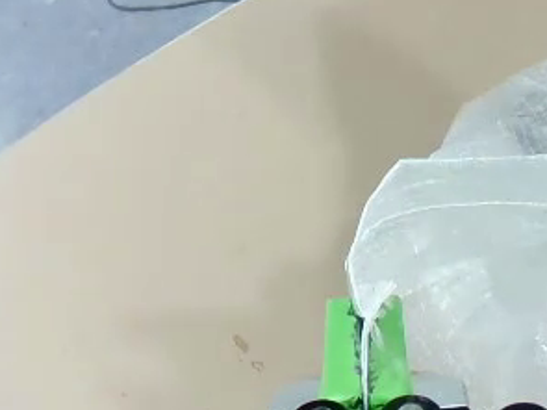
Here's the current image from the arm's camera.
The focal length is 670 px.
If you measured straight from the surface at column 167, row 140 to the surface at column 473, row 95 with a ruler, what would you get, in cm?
17.5 cm
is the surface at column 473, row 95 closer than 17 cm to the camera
No
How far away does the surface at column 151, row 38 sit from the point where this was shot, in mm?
1396 mm
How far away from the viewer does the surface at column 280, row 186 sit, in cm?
36.4 cm
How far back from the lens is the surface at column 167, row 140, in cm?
37.9 cm
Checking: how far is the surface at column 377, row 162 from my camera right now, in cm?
35.7 cm
